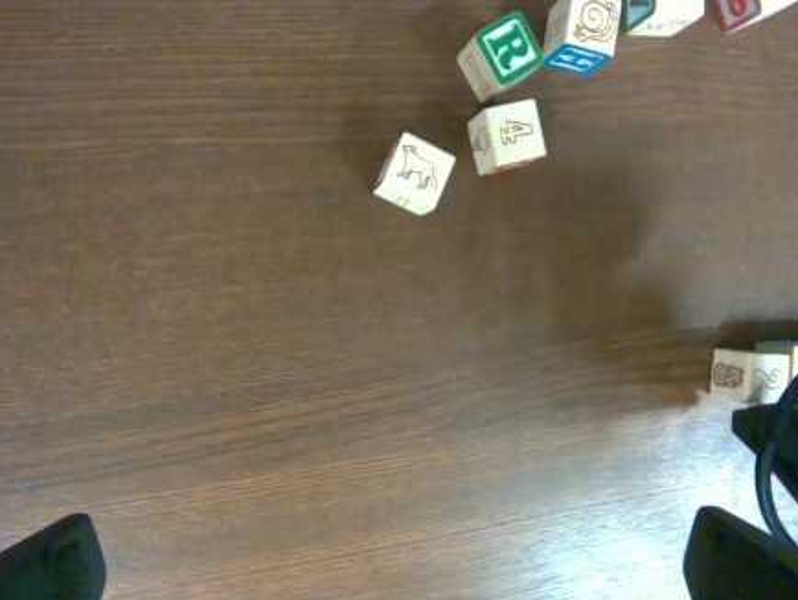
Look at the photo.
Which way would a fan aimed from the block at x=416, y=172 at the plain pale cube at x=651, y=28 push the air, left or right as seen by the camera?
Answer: Right.
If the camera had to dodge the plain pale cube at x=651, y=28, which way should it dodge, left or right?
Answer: Left.
